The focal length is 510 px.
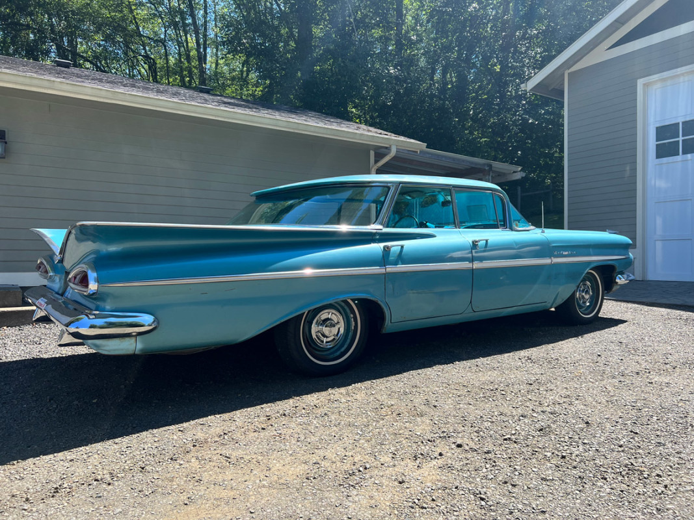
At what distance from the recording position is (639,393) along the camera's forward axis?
3234 millimetres

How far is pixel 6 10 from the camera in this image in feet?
69.5

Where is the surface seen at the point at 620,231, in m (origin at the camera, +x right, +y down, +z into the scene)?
(5.56, -0.59, 10.43)

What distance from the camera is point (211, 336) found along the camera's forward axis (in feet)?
9.84

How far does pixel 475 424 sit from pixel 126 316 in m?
1.93

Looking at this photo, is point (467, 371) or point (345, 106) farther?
point (345, 106)

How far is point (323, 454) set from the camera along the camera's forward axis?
240 centimetres

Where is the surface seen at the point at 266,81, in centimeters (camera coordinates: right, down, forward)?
(-365, -815, 2345)

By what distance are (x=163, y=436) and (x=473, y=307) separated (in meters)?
2.59

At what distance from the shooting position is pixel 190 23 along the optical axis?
91.1ft

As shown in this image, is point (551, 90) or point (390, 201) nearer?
point (390, 201)

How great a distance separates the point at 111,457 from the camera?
2.39 meters

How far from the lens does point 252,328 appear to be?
10.3ft

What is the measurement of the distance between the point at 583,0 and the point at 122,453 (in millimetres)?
25955

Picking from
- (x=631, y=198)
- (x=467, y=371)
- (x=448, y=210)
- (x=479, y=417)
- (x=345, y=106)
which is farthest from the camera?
(x=345, y=106)

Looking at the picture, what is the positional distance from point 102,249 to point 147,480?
1.27 m

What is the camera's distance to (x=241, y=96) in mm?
26203

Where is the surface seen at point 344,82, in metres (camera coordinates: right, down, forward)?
(-0.11, -7.48, 21.59)

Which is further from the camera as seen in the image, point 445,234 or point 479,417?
point 445,234

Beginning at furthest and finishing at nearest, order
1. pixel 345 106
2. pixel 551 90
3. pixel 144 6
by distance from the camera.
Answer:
pixel 144 6 > pixel 345 106 > pixel 551 90

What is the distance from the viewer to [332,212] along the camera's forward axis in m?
3.87

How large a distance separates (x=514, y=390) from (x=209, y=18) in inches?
1158

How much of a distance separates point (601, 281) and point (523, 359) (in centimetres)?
204
